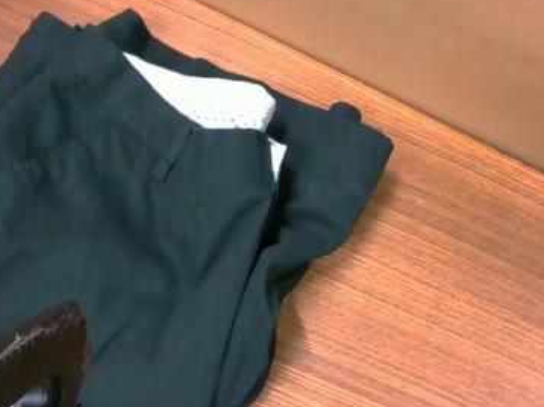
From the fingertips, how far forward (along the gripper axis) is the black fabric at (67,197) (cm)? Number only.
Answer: 21.0
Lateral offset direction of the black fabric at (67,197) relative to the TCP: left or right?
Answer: left
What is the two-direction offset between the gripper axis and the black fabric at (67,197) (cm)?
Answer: 17.5 left, 9.8 down
